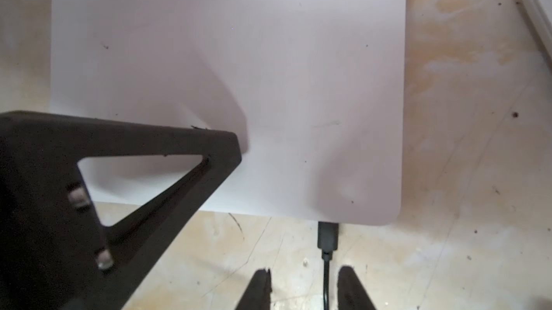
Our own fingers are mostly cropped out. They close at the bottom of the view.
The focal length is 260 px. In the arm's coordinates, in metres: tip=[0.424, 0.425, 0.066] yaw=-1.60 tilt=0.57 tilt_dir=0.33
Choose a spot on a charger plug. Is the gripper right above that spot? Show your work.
Charger plug: at (328, 236)
Spot straight below the gripper: (319, 253)
Error right in the image ≈ 0.005 m
Error up in the image ≈ 0.008 m
Image right, in the arm's axes = (cos(yaw), sin(yaw)) = (cos(-1.60), sin(-1.60)) = (-0.029, -1.000)
Image up, in the arm's axes = (-sin(yaw), cos(yaw)) = (1.000, -0.029)
Move = error right * image right + error up * image up = 0.005 * (-0.029, -1.000) + 0.008 * (1.000, -0.029) = (0.008, -0.005) m
Goal = tip + move = (0.424, 0.425) + (0.008, -0.005) = (0.432, 0.420) m
Distance to move = sqrt(0.008^2 + (-0.005)^2) = 0.009 m
Lined up (within 0.02 m)? 0.009 < 0.02, so yes
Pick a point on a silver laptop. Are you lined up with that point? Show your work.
Silver laptop: at (228, 67)
Spot straight below the gripper: (319, 253)
Error right in the image ≈ -0.048 m
Error up in the image ≈ 0.090 m
Image right, in the arm's axes = (cos(yaw), sin(yaw)) = (cos(-1.60), sin(-1.60)) = (-0.029, -1.000)
Image up, in the arm's axes = (-sin(yaw), cos(yaw)) = (1.000, -0.029)
Move = error right * image right + error up * image up = -0.048 * (-0.029, -1.000) + 0.090 * (1.000, -0.029) = (0.091, 0.045) m
Goal = tip + move = (0.424, 0.425) + (0.091, 0.045) = (0.515, 0.470) m
Distance to move = sqrt(0.091^2 + 0.045^2) = 0.102 m
Lined up (within 0.02 m)? 0.102 >= 0.02, so no
